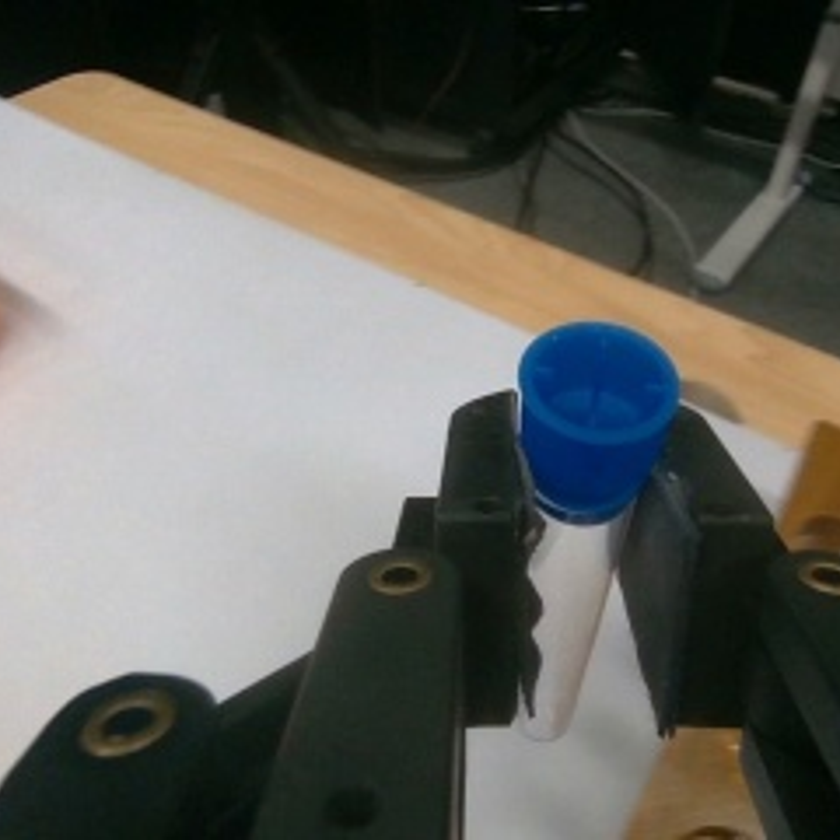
Question: Okay, and how long is the blue cap @ column 596, row 376? Use inches. Round it.
Answer: Best guess, 1 inch.

Question: Does a 1.1 inches opening suffice to grasp the blue cap @ column 596, row 376 across its width? Yes or no?
Answer: yes

